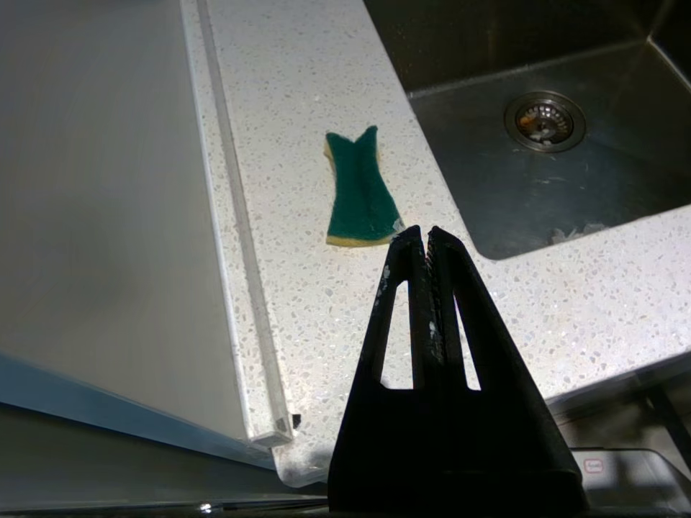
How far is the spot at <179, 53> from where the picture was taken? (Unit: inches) 13.7 in
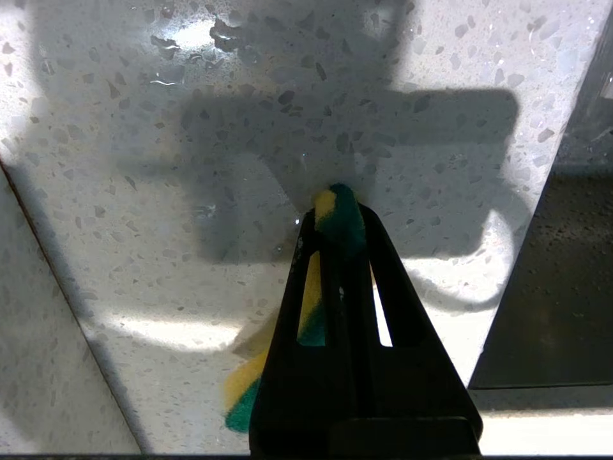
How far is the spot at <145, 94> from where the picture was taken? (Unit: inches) 3.9 in
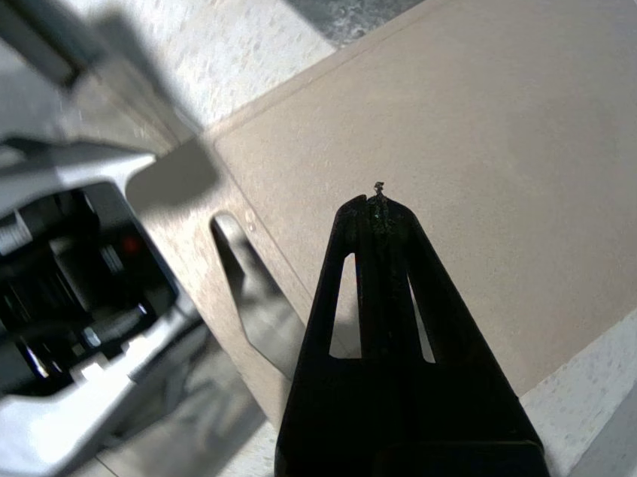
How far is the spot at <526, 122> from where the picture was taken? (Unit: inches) 12.2 in
